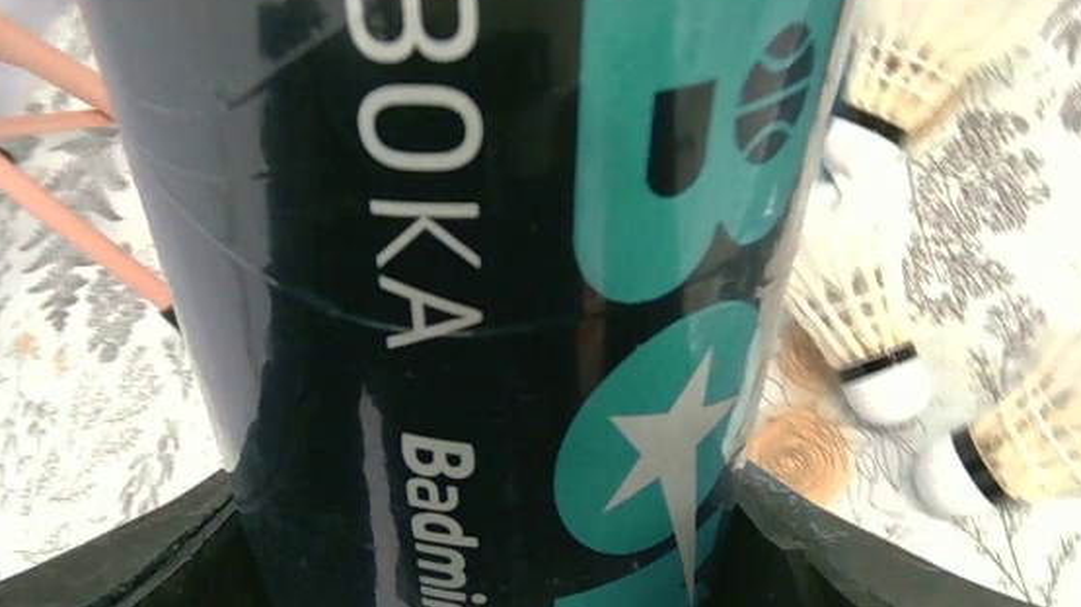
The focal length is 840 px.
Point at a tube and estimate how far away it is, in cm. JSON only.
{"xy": [468, 80], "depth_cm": 5.5}
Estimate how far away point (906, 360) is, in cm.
27.2
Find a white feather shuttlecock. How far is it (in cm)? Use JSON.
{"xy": [848, 294], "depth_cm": 27.2}
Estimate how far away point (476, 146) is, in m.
0.057
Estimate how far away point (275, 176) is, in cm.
6.1
